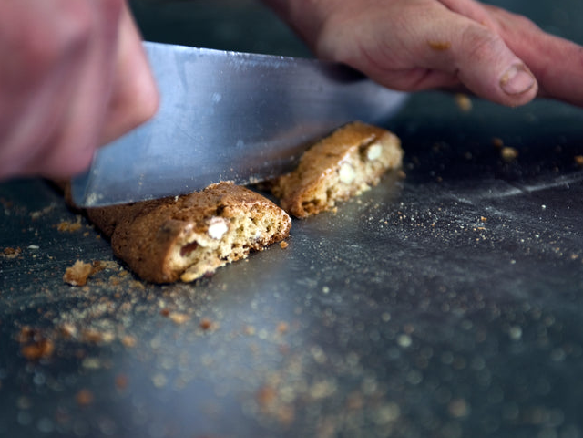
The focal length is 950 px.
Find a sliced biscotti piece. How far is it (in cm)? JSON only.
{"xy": [191, 232], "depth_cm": 39.4}
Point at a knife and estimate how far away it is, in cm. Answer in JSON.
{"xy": [227, 121], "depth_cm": 42.9}
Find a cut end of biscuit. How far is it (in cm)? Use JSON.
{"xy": [339, 169], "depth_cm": 45.6}
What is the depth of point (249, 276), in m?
0.394
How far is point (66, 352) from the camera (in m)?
0.356
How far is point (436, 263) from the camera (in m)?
0.396
